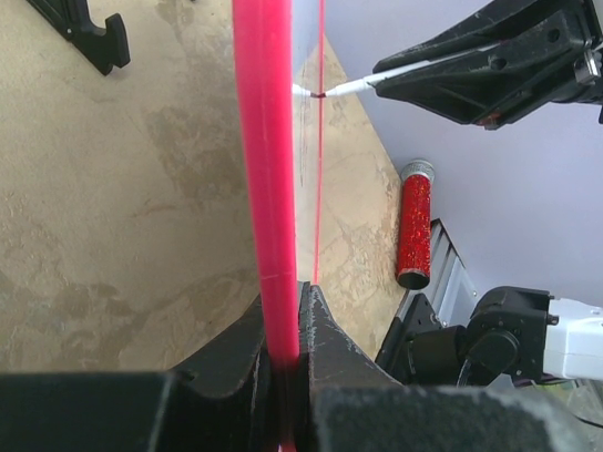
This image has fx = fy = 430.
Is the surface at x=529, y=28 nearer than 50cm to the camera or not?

yes

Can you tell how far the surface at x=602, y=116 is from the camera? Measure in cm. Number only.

32.7

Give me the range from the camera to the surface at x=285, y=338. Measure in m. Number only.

0.089

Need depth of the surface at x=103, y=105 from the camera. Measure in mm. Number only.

284

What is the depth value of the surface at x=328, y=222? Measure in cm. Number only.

45.3

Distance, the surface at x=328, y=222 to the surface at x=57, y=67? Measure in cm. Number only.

27.4

